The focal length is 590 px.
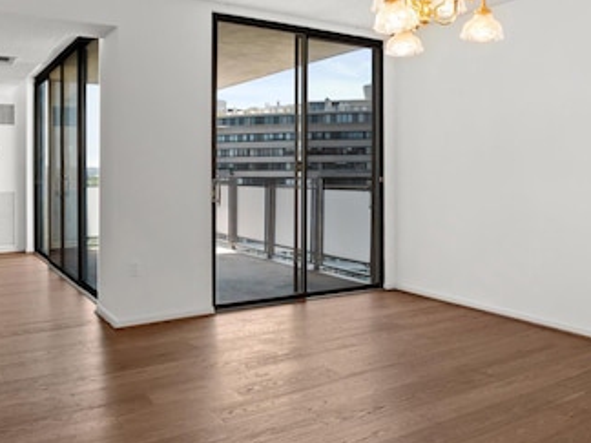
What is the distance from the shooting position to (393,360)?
12.2ft

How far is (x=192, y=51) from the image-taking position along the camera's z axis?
4776 millimetres

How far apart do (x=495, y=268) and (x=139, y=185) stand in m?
2.96

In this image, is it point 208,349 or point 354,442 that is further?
point 208,349

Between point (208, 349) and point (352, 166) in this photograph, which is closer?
point (208, 349)

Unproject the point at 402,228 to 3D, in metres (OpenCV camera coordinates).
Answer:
(1.07, 0.06, 5.83)

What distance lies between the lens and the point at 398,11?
2.45 metres

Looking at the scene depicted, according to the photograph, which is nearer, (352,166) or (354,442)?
(354,442)

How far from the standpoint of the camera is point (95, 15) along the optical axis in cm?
441

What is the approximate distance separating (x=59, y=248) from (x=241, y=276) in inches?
103

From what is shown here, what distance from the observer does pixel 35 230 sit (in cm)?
866

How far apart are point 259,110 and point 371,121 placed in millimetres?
1155

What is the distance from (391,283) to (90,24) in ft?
11.8

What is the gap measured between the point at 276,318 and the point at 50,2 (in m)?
2.90

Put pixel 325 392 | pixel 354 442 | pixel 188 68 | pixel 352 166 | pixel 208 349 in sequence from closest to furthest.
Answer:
pixel 354 442 → pixel 325 392 → pixel 208 349 → pixel 188 68 → pixel 352 166

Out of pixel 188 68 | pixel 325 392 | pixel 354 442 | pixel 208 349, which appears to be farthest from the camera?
pixel 188 68

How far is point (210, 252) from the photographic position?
16.3 ft

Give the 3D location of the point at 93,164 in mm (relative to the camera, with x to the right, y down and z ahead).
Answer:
(-1885, -549, 5692)

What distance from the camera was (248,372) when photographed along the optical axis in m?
3.56

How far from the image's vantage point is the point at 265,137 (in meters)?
5.41

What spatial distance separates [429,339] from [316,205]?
1.85 m

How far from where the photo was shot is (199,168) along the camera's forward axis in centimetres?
488

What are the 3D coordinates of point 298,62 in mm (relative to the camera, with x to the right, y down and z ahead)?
(31, -1465, 5329)
